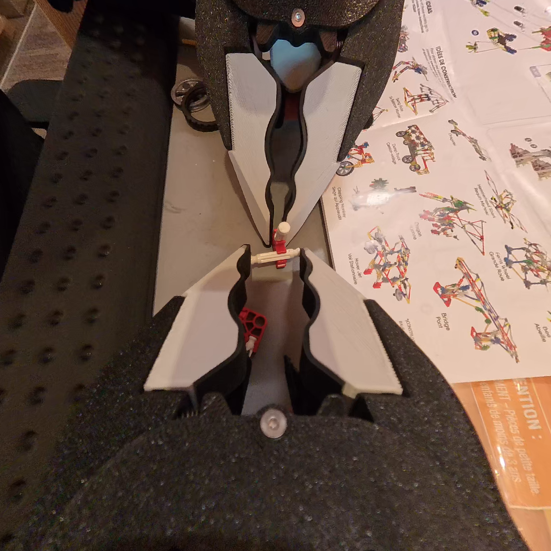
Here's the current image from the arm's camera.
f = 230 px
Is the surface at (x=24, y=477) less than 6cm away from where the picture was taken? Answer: No
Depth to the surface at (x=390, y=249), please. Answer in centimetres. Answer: Approx. 14.9cm
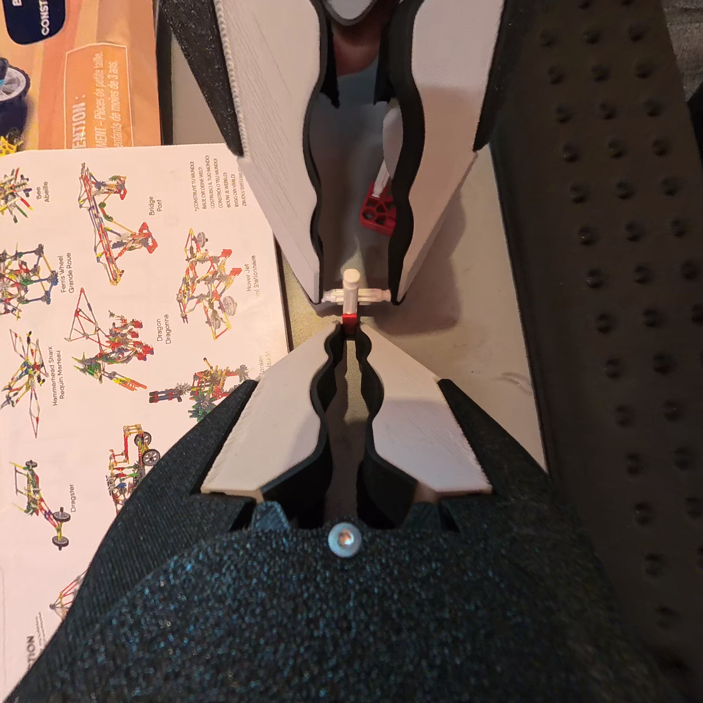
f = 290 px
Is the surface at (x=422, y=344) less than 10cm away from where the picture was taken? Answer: No
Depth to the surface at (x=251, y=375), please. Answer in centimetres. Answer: Approx. 13.9cm
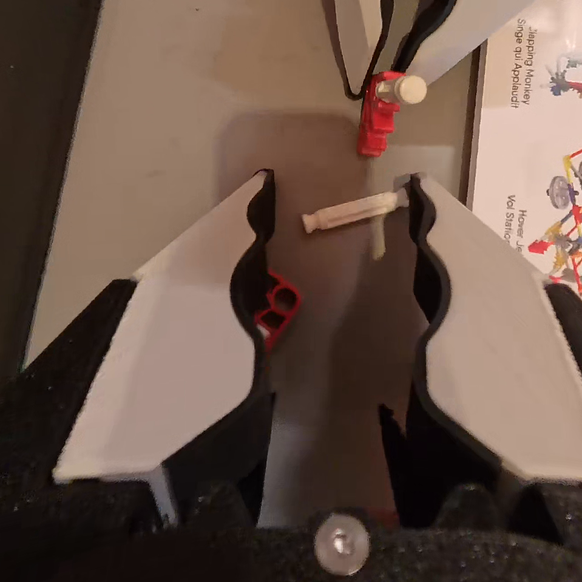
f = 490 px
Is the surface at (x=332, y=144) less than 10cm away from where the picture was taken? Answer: No
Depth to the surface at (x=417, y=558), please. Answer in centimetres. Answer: Approx. 5.3cm
